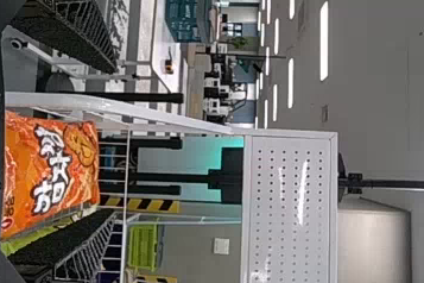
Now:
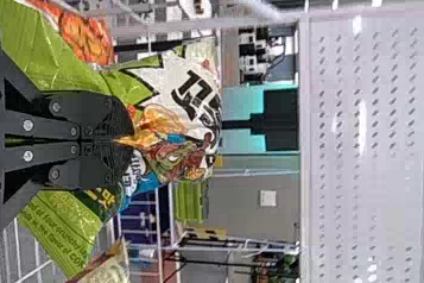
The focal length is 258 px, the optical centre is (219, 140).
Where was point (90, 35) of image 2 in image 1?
[84, 139]
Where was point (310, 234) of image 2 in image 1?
out of view
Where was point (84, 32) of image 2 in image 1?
[80, 138]
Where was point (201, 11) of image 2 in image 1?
[171, 72]
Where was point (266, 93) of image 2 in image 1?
[224, 150]
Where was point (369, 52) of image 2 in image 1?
[291, 165]
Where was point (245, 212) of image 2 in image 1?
[198, 259]
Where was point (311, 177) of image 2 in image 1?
[248, 254]
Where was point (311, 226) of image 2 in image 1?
out of view
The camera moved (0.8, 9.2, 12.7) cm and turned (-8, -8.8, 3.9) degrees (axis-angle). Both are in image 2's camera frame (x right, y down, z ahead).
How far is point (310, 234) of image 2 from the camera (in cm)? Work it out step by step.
Match in image 1: out of view, so can't triangulate
Estimated depth ≈ 40.7 cm
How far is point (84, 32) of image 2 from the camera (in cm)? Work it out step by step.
Match in image 1: (80, 138)
Lens distortion: small
With the camera's turn undone = (80, 138) rotated by (8, 8.8, -3.9) degrees = (126, 111)
Shift in y = 111 - 32 = 79 px
Pixels from centre = 111 - 140 = -29 px
Depth = (focal length * move down - pixels from centre * move ahead) / shift = (258 * 9.2 - (-29) * 12.7) / 79 = (2373.6 - (-368.3)) / 79 = 2741.9 / 79 = 34.7 cm
